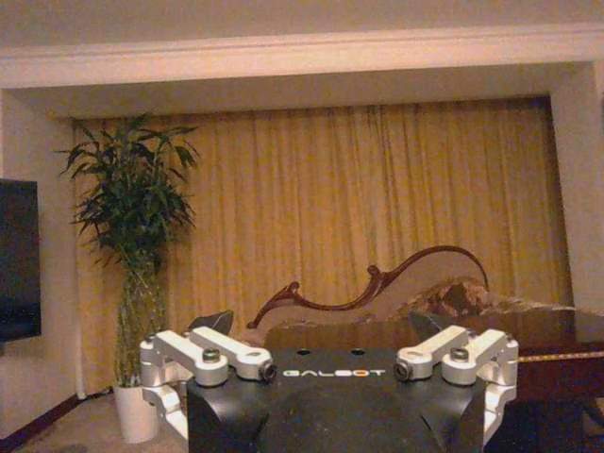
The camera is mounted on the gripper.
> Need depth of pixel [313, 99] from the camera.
The camera sees pixel [313, 99] at a depth of 117 in.
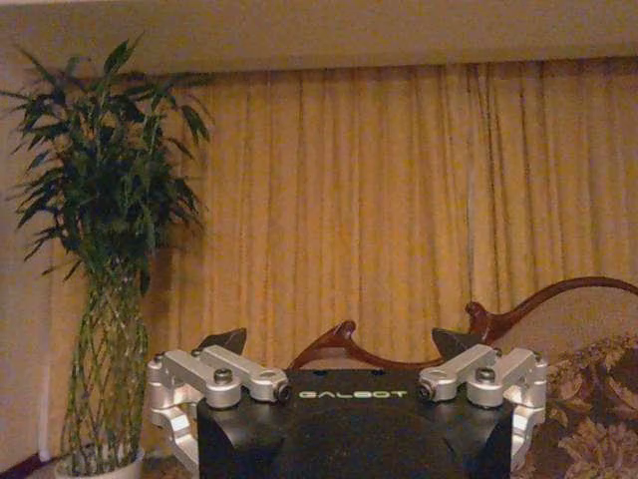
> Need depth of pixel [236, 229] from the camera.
The camera sees pixel [236, 229] at a depth of 92 in.
